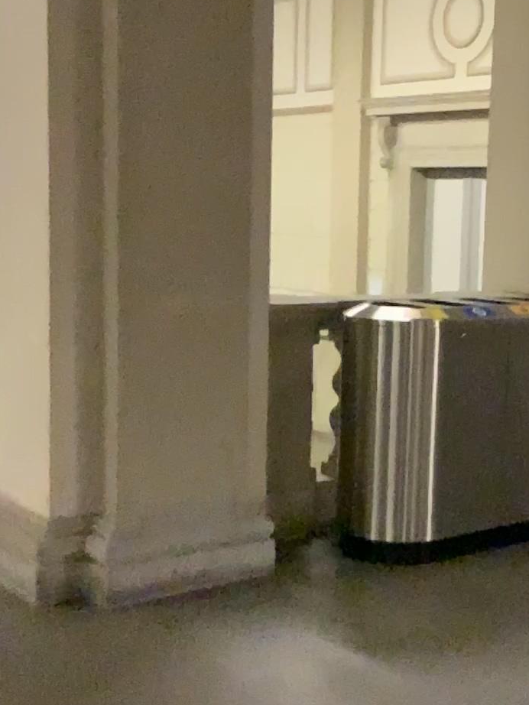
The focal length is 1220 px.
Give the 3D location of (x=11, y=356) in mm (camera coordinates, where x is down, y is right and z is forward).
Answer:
(15, -901, 4471)

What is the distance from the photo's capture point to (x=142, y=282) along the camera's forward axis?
170 inches

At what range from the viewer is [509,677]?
368cm

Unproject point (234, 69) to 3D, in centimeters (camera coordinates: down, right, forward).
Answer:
(-102, -11, 444)

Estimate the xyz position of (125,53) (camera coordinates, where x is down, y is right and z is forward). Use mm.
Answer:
(-1014, -467, 4200)

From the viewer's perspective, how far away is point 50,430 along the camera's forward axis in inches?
171

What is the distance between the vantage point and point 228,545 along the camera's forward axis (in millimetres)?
4590

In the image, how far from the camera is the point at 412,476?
15.5 ft

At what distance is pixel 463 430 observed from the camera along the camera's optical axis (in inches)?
193

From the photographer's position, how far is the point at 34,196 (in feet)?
14.1

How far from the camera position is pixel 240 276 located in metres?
4.56

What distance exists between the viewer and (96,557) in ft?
14.2
